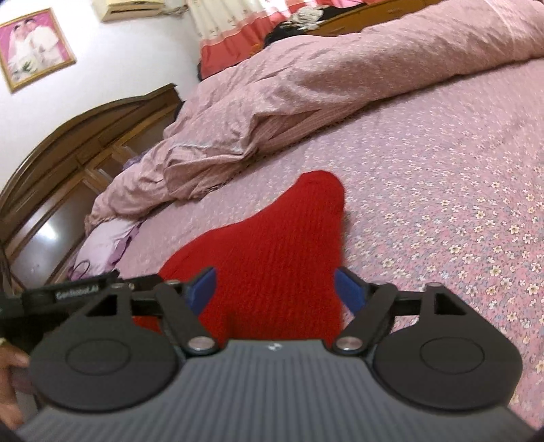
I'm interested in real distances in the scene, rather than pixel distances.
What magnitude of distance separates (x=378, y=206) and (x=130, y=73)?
2091mm

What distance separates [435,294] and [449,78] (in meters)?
0.62

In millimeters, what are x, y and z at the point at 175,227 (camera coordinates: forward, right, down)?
(622, -261, 45)

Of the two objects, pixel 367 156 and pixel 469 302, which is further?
pixel 367 156

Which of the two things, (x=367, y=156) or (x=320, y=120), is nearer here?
(x=367, y=156)

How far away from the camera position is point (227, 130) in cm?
64.5

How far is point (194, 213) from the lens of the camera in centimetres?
62.1

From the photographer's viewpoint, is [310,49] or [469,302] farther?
[310,49]

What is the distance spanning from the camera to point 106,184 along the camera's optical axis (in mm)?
1148

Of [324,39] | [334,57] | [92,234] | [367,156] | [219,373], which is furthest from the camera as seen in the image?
[324,39]

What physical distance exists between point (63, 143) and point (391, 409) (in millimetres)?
1631

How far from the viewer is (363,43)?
466 mm

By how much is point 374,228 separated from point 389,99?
1.353 ft

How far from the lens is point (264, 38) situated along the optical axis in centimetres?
205.4

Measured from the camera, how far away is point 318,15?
69.83 inches

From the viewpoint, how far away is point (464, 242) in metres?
0.19

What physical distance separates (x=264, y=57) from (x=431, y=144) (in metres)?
0.94

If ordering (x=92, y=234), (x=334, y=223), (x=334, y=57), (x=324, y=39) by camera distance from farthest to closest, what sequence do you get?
(x=324, y=39)
(x=92, y=234)
(x=334, y=57)
(x=334, y=223)

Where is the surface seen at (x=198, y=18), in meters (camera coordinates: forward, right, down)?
(1.999, -0.811, -2.006)

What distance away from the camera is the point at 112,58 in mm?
1395

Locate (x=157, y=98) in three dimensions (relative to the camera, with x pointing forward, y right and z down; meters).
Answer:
(1.730, -0.942, -0.887)

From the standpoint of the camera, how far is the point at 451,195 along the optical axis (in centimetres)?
24.6

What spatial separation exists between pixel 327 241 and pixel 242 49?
2.54 m
